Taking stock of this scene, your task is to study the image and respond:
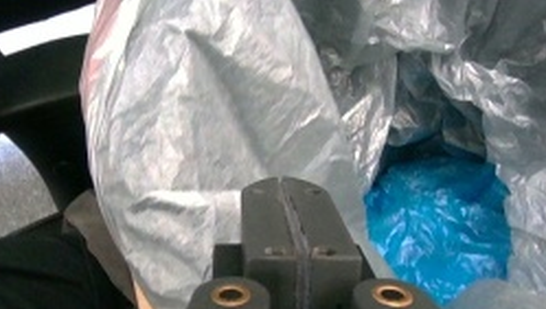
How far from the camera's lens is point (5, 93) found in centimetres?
48.8

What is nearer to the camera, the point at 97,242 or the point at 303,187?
the point at 303,187

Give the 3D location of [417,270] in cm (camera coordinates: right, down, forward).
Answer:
(7.9, 6.4, 26.5)

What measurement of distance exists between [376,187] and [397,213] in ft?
0.081

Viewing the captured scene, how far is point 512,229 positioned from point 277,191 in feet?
0.591

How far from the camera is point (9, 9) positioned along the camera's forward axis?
1.142 m

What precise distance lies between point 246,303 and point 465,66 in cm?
24.0

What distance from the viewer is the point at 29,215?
3.846 ft

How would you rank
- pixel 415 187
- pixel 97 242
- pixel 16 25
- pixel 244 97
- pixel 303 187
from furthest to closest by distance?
pixel 16 25 > pixel 97 242 > pixel 415 187 > pixel 244 97 > pixel 303 187

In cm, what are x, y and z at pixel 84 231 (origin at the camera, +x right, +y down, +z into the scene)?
(-19.1, 7.8, 46.5)

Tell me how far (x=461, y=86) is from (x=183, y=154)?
0.604ft

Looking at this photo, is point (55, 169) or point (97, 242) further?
point (55, 169)

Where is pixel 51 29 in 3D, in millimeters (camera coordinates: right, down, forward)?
(-621, -350, 1319)

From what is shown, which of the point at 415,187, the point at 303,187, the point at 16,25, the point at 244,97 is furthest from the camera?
the point at 16,25

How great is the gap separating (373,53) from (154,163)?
0.167 m

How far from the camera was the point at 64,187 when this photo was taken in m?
0.580

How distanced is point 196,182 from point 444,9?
0.602 feet

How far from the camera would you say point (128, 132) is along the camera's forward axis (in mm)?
143

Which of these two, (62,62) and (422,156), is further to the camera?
(62,62)

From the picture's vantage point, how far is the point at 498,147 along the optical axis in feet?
0.892

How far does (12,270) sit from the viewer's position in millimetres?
396

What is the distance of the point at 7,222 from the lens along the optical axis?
3.826ft

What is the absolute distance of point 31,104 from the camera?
475mm
